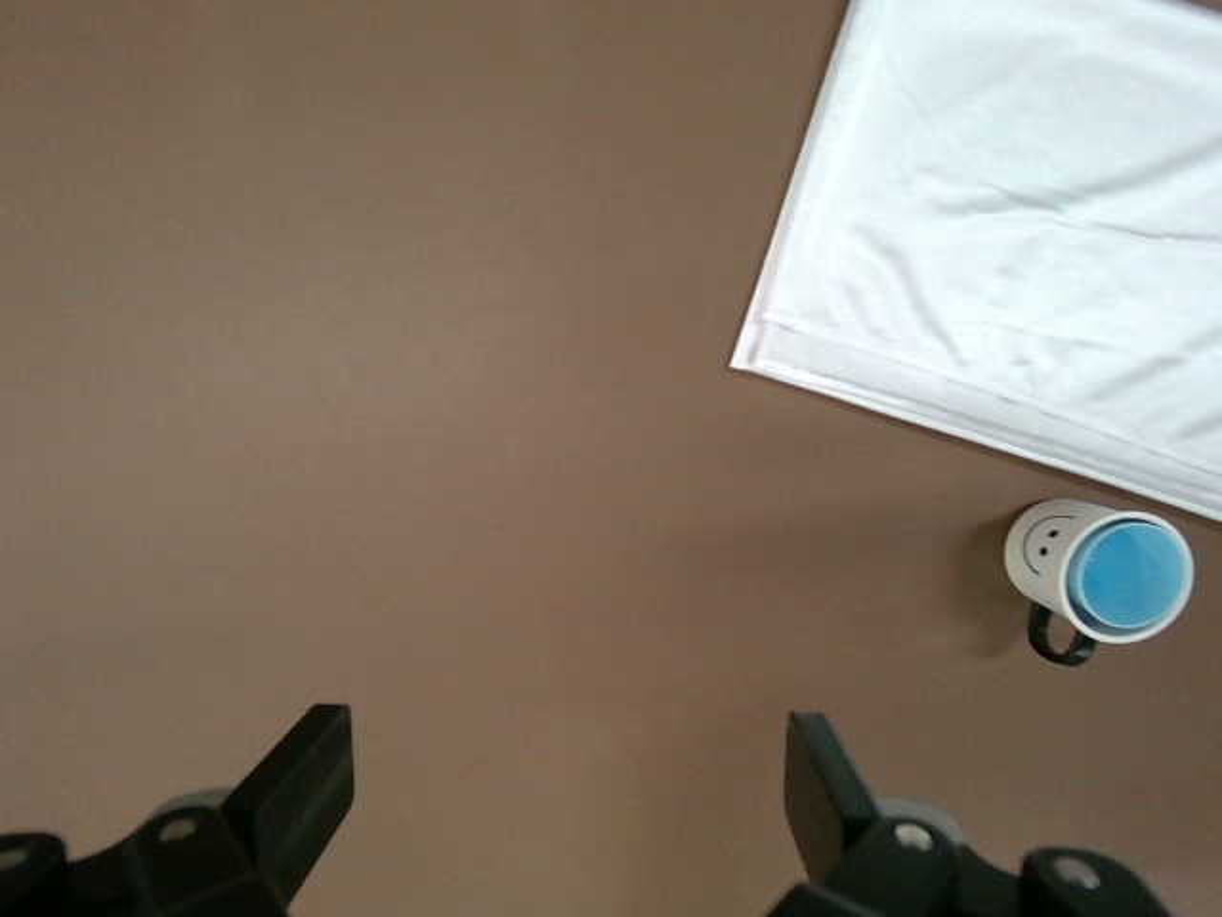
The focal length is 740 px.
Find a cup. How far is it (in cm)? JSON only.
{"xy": [1093, 564], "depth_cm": 51.6}
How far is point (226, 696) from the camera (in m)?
0.61
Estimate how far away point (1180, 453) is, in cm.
58.4
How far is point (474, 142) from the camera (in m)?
0.56
